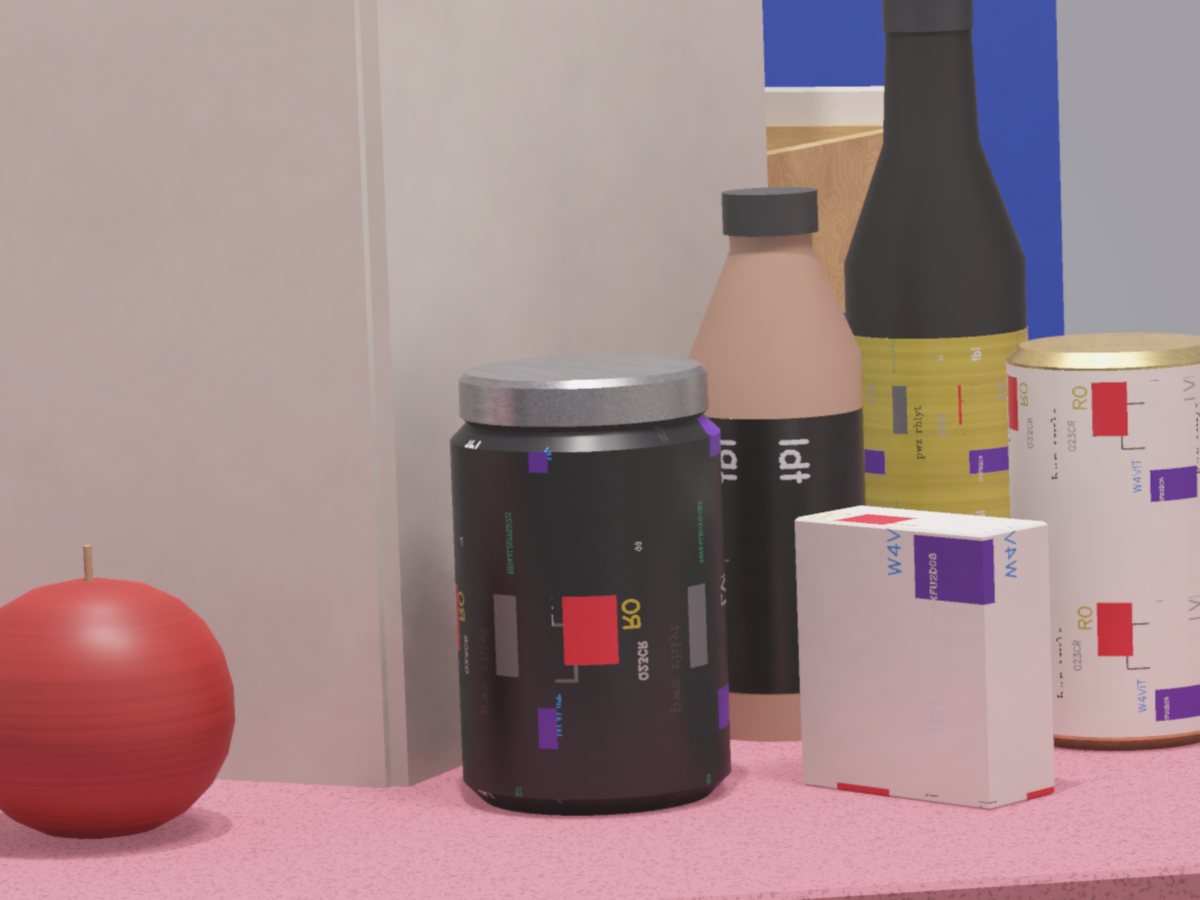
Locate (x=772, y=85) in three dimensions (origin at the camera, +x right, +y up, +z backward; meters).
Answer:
(0.121, 0.255, -3.765)

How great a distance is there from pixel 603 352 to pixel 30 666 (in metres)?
0.286

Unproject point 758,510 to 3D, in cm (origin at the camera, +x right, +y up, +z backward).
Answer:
(4.9, -1.9, -166.6)

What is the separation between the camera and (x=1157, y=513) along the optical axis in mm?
1625

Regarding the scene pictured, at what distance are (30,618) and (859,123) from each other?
60.8 cm

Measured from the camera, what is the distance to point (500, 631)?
61.49 inches

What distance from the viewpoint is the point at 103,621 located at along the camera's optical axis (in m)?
1.527

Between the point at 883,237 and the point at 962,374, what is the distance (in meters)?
0.052

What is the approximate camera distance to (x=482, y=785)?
5.170ft

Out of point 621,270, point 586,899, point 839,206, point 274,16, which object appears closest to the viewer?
point 586,899

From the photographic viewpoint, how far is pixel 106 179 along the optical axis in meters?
1.634

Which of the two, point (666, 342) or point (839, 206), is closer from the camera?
point (666, 342)

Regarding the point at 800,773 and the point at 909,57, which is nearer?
the point at 800,773

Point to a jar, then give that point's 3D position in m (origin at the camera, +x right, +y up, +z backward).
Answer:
(590, 585), at (-0.003, -0.039, -1.550)

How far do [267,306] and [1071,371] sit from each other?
9.57 inches

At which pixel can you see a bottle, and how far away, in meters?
[776,436], 1.662 meters

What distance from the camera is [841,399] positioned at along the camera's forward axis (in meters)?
1.669

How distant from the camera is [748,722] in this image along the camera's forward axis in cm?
167.6

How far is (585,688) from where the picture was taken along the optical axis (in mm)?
1554
